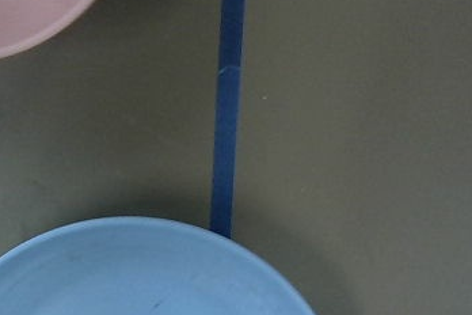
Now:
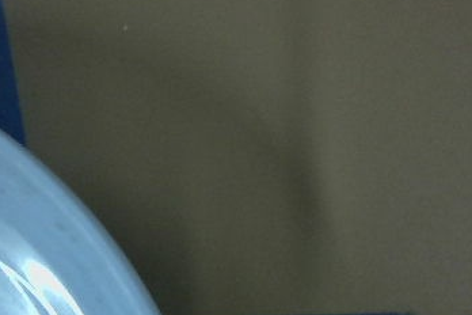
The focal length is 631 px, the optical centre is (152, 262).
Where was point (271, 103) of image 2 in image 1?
[362, 230]
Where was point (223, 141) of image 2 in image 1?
[330, 248]
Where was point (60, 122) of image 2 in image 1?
[230, 225]
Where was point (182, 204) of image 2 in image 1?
[299, 282]
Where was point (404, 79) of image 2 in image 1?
[439, 227]
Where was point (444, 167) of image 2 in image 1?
[453, 278]
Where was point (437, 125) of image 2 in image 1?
[453, 254]
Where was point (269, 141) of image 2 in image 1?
[357, 252]
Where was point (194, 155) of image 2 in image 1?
[312, 254]
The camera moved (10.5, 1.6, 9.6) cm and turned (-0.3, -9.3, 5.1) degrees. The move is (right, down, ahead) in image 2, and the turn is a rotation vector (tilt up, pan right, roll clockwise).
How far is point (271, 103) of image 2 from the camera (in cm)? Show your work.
Match in image 1: (362, 230)
Lens distortion: small
With the camera's turn undone = (362, 230) rotated by (0.3, 9.3, -5.1) degrees = (479, 200)
Shift in x = 479 - 271 = 208 px
Pixels from centre = 479 - 152 = 327 px
Depth = (focal length * move right - pixels from centre * move ahead) / shift = (631 * 10.5 - 327 * 9.6) / 208 = (6625.5 - 3139.2) / 208 = 3486.3 / 208 = 16.8 cm
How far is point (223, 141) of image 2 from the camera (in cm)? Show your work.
Match in image 1: (330, 248)
Lens distortion: small
With the camera's turn undone = (330, 248) rotated by (0.3, 9.3, -5.1) degrees = (445, 222)
Shift in x = 445 - 223 = 222 px
Pixels from centre = 445 - 152 = 293 px
Depth = (focal length * move right - pixels from centre * move ahead) / shift = (631 * 10.5 - 293 * 9.6) / 222 = (6625.5 - 2812.8) / 222 = 3812.7 / 222 = 17.2 cm
